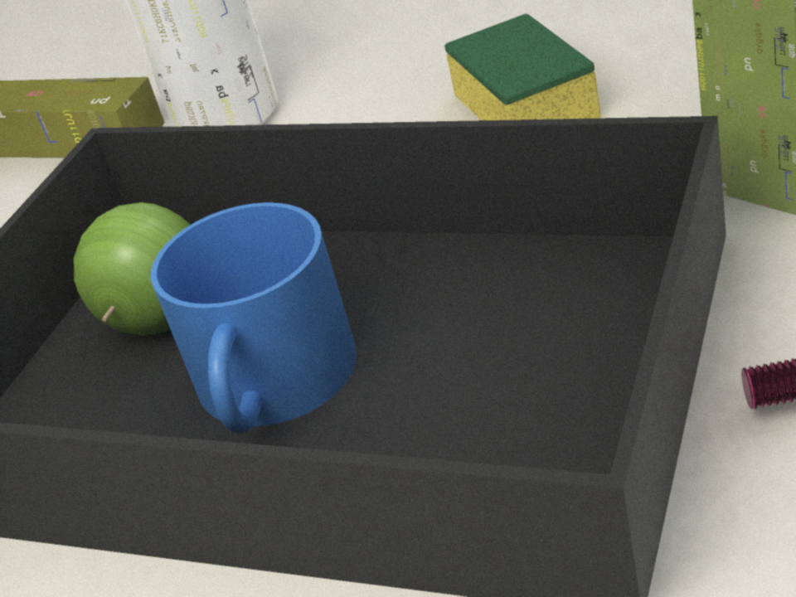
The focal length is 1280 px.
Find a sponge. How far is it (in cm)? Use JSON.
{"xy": [521, 74], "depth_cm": 80.4}
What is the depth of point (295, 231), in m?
0.666
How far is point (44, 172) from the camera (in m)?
0.924
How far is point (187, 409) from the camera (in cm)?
66.9
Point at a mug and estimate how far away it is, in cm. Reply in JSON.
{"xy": [264, 331], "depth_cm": 61.2}
